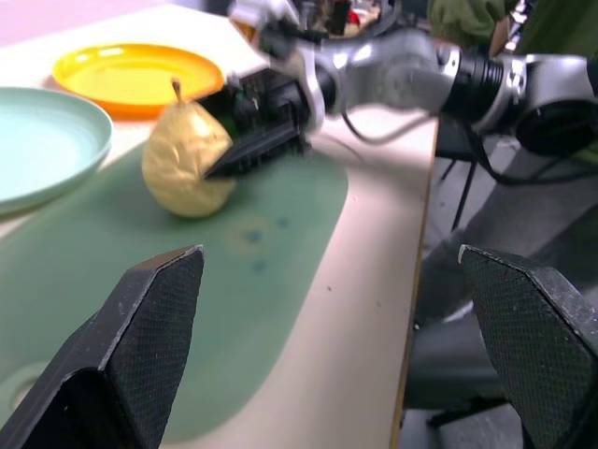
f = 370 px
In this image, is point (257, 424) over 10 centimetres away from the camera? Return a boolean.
True
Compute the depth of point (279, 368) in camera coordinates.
About 21.5 centimetres.
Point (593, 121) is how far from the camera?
Looks like 29.6 centimetres.
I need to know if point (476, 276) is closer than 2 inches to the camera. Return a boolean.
False
